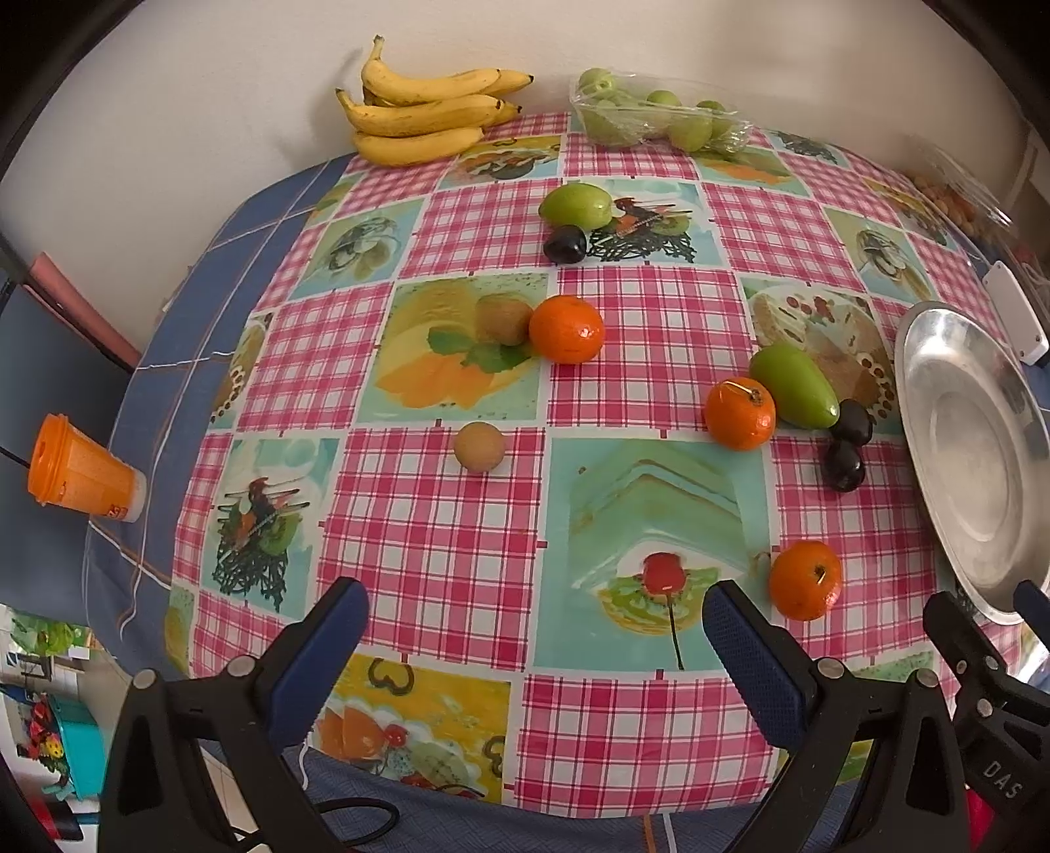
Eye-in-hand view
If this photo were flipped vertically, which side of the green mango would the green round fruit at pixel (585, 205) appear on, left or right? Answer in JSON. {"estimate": "left"}
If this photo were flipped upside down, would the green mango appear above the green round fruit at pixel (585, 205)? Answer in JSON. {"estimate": "yes"}
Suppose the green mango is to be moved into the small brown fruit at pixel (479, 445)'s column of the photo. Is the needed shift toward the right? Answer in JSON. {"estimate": "no"}
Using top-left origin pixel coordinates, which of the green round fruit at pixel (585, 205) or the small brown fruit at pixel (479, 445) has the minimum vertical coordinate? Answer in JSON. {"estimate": "the green round fruit"}
